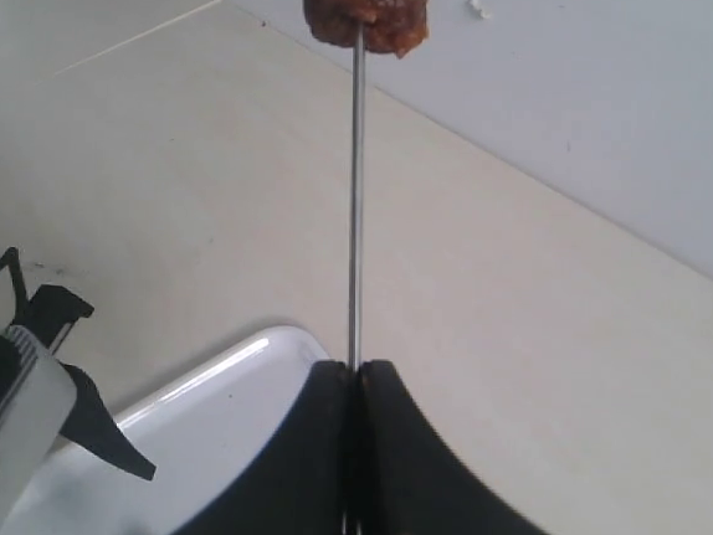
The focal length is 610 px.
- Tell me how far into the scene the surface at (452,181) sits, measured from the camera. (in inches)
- 20.1 inches
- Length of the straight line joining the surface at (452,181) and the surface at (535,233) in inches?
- 3.6 inches
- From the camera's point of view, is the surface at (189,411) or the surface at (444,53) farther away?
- the surface at (444,53)
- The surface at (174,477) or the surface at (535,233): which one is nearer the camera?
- the surface at (174,477)
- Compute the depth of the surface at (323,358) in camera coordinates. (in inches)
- 15.7 inches
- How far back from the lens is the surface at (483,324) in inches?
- 16.0 inches
